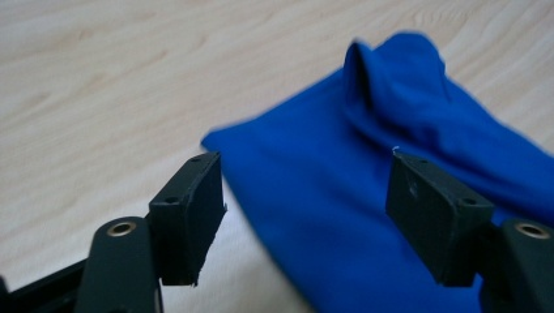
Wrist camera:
**Question:** How far from the blue cloth @ <366, 215> is the spot at <51, 214>?
**Answer:** Close to 0.160 metres.

**Question:** Guess how far the spot at <105, 72> is from the lens.
**Answer:** Roughly 0.204 metres from the viewpoint.

**Question:** Identify whichever of the spot at <140, 284> and the blue cloth @ <366, 215> lies farther from the camera.
**Answer:** The more distant is the blue cloth @ <366, 215>.

